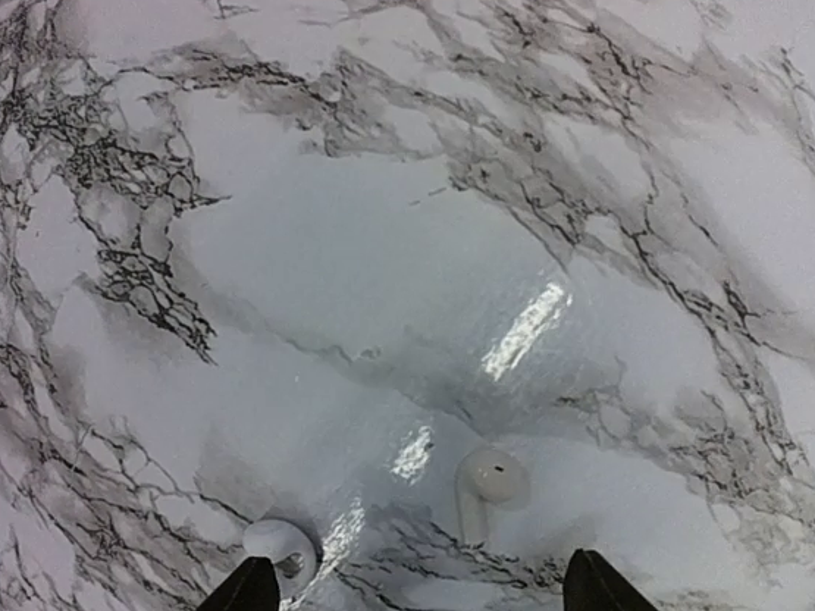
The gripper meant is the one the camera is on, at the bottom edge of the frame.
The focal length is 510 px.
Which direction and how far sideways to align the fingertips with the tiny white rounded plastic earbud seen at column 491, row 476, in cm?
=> Right by 2 centimetres
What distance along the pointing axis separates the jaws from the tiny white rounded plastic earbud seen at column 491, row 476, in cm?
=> Roughly 5 centimetres
